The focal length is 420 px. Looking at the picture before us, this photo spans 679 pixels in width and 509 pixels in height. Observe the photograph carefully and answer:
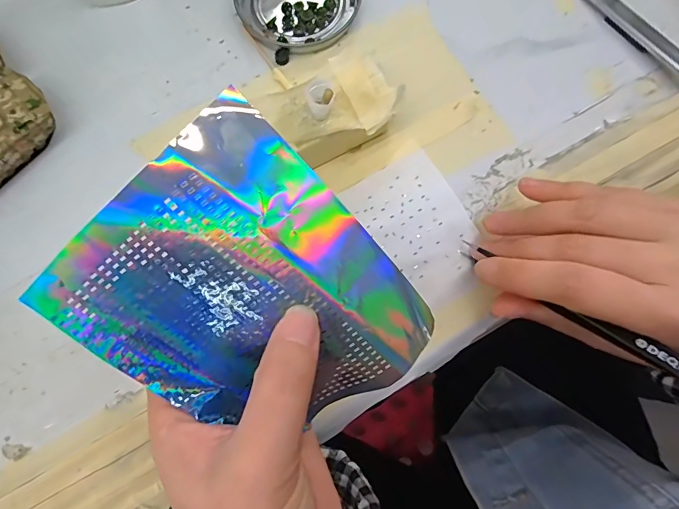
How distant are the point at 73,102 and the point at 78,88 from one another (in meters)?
0.010

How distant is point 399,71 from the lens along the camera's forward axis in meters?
0.262

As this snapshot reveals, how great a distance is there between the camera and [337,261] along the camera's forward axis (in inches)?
6.20

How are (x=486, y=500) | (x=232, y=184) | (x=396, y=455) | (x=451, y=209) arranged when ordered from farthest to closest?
(x=396, y=455)
(x=486, y=500)
(x=451, y=209)
(x=232, y=184)

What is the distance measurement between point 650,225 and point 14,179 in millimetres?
334

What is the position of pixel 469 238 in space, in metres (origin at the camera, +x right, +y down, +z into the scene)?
(0.073, -0.009, 0.241)

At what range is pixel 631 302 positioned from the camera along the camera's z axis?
17.7cm

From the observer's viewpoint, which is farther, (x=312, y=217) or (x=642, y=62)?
(x=642, y=62)

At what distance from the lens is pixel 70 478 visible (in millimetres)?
201

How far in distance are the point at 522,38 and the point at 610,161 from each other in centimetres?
9.5

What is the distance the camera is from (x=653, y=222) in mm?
193

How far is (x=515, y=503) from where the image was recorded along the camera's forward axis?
0.863 ft

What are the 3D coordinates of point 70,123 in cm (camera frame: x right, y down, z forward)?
(-16.7, -8.1, 24.4)

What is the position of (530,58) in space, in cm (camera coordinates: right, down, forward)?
(11.9, -12.3, 27.1)

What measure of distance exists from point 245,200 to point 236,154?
0.054ft

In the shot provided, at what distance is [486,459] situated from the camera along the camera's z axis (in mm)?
299

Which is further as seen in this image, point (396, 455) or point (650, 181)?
point (396, 455)

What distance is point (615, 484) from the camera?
0.806 feet

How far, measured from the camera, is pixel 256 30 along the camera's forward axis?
26.1 cm

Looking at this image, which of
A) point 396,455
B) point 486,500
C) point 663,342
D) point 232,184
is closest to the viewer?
point 232,184

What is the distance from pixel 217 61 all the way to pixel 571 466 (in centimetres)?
33.9

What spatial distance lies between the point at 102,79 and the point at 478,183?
24.1 centimetres

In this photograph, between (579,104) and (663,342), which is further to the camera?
(579,104)
